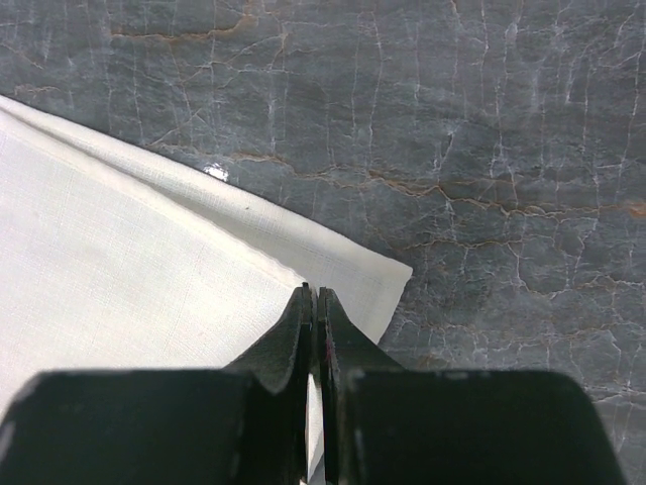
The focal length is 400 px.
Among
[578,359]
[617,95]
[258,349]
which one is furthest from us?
[578,359]

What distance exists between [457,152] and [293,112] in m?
0.074

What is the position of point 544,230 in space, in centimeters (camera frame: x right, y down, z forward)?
(9.9, -0.6, 17.4)

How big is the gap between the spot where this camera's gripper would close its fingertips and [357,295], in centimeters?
4.2

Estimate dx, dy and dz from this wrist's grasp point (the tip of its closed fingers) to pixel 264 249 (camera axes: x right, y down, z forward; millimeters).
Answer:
(-25, -18, 37)

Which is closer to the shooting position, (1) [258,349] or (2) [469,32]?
(1) [258,349]

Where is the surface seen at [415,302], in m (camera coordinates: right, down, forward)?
(0.044, 0.028, 0.186)

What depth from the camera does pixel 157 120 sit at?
18.2 centimetres

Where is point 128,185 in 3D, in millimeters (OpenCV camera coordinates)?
(-92, -28, 188)

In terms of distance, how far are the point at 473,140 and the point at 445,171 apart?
1.7 cm

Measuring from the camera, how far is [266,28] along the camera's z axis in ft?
0.555

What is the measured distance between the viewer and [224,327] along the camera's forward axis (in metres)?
0.194

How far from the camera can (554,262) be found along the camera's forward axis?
176mm

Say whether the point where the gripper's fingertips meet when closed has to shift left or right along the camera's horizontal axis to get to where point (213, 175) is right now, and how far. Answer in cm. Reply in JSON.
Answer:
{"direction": "left", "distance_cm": 4.8}

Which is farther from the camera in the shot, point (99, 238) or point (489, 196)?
point (99, 238)

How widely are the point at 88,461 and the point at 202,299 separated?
16.8 cm

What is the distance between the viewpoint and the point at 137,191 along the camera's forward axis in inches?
7.41

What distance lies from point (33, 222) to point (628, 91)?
0.278 meters

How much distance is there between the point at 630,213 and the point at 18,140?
0.283m

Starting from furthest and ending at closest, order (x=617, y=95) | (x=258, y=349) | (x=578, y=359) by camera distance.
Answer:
1. (x=578, y=359)
2. (x=617, y=95)
3. (x=258, y=349)

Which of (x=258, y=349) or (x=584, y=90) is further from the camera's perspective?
(x=584, y=90)

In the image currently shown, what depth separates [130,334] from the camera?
202 millimetres

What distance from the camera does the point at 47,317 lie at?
0.681 ft

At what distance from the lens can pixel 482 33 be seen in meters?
0.161

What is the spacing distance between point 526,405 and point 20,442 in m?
0.041

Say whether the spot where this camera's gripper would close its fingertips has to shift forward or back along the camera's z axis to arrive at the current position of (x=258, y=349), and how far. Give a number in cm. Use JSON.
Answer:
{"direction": "back", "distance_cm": 5.9}

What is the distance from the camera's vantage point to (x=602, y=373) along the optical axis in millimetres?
184
